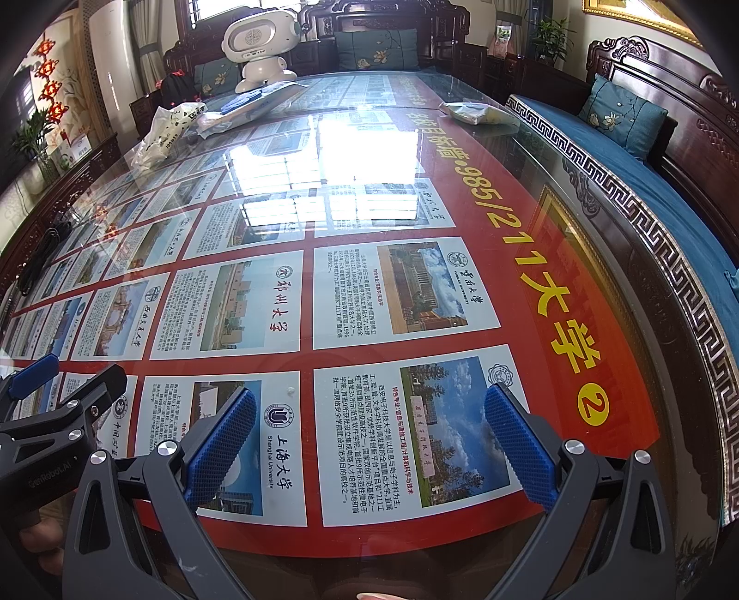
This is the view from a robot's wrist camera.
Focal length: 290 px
**Question:** At what distance from the camera does the spot at pixel (x=506, y=223) appear?
**Answer:** 19.0 cm

**Question:** How far apart are the spot at pixel (x=589, y=285) and the spot at pixel (x=355, y=81) in real space, point to point?
**Answer:** 75.9 cm

**Question:** Which is closer to where the photo was taken from, the spot at pixel (x=225, y=90) or the spot at pixel (x=355, y=81)?
**Answer:** the spot at pixel (x=355, y=81)

**Question:** How far from the camera would you say the spot at pixel (x=589, y=285) is?
**Answer:** 15.3 cm

**Question:** What's the distance from my viewpoint to the spot at pixel (x=472, y=411)?
**Answer:** 11.3 cm

**Question:** Is the spot at pixel (x=226, y=137) in front of the spot at pixel (x=246, y=303), as seen from the camera?
**Answer:** no

